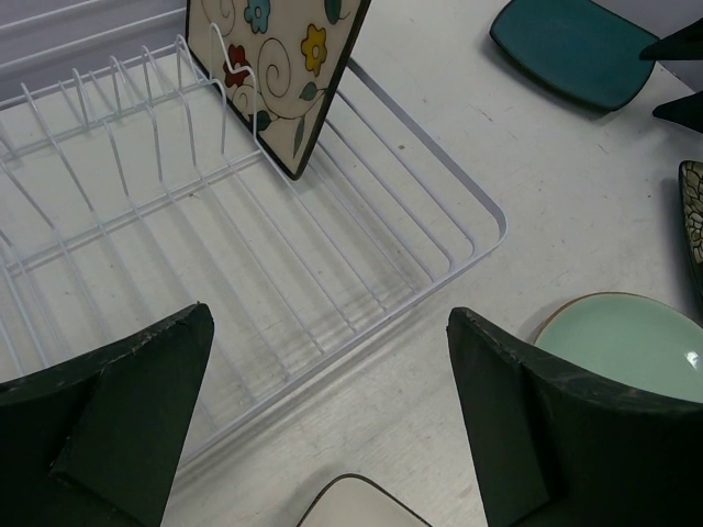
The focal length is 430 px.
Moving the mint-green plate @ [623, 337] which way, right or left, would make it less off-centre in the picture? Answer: left
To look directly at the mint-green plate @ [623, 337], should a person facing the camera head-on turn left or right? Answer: left
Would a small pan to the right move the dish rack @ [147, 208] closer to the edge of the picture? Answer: yes
